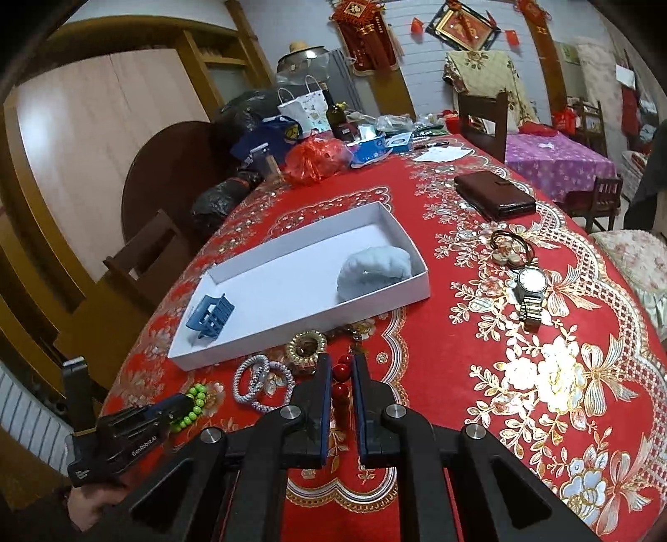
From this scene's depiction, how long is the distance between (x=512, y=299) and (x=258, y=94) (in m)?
1.618

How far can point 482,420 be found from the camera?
5.50 inches

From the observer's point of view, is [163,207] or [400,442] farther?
[163,207]

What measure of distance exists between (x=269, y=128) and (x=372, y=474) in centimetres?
103.0

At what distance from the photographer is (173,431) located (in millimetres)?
216

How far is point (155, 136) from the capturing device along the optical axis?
3.389ft

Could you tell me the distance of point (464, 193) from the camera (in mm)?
400

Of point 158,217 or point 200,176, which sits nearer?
point 158,217

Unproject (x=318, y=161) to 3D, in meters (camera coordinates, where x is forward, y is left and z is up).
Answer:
(0.754, 0.047, 0.344)

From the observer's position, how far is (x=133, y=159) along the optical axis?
93.3 centimetres

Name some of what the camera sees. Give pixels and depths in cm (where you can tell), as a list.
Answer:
- wristwatch (531, 291): 19.4 cm
- red bead bracelet (342, 373)

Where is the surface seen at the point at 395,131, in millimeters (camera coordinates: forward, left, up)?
(917, -245, 569)

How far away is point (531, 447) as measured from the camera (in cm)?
10.5

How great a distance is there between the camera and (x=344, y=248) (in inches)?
15.26

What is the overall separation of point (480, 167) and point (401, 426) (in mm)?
600

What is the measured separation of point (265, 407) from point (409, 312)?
0.168 metres

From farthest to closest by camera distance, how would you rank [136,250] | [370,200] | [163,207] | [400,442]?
1. [163,207]
2. [136,250]
3. [370,200]
4. [400,442]

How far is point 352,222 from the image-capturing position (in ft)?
1.374
